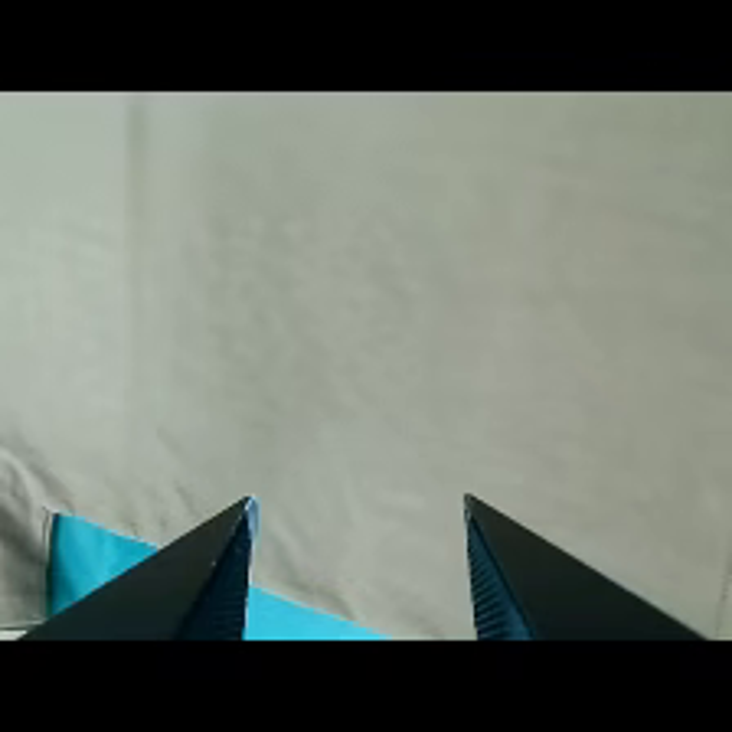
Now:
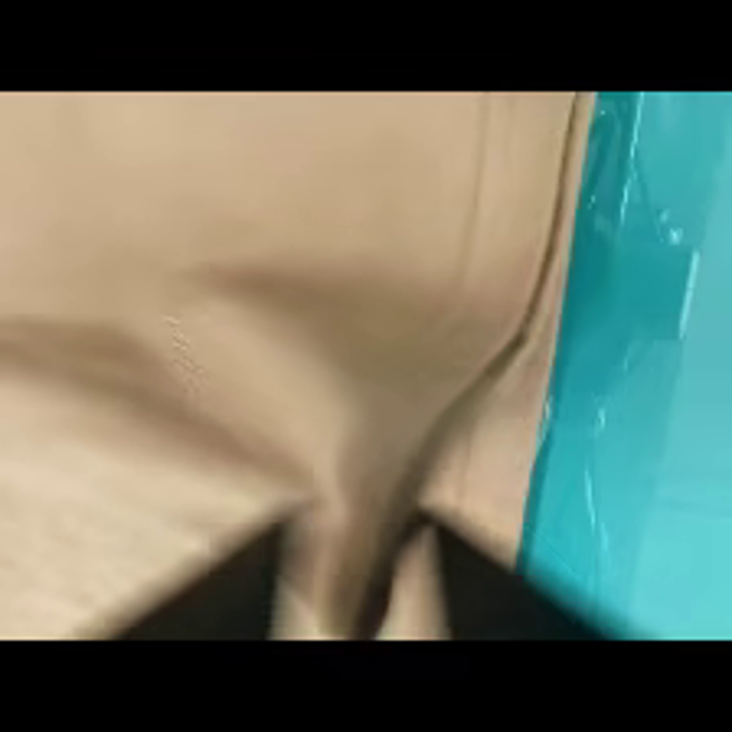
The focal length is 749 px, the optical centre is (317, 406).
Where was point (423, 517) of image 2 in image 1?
on the gripper
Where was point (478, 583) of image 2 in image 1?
on the gripper
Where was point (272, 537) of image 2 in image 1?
on the gripper
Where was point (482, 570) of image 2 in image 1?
on the gripper
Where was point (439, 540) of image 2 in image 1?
on the gripper
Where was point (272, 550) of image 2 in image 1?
on the gripper
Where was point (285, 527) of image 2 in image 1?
on the gripper
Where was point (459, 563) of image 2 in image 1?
on the gripper
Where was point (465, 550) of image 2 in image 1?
on the gripper
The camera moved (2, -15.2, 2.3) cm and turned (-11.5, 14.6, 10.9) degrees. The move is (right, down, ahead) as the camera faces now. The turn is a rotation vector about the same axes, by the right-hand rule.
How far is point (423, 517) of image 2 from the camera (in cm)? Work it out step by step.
Match in image 1: it moves with the camera, so can't triangulate
Depth by eye ≈ 15.3 cm
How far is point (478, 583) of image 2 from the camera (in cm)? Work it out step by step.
Match in image 1: it moves with the camera, so can't triangulate
Depth by eye ≈ 11.9 cm
